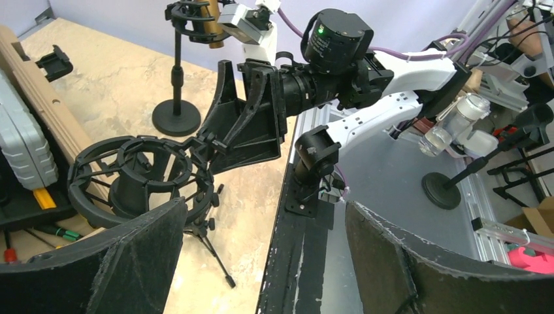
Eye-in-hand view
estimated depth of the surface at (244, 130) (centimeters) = 30.1
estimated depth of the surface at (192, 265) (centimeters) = 49.1
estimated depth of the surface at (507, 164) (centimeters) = 235.8
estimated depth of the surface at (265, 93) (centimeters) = 29.4
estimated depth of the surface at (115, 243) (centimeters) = 8.5
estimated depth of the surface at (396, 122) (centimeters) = 57.2
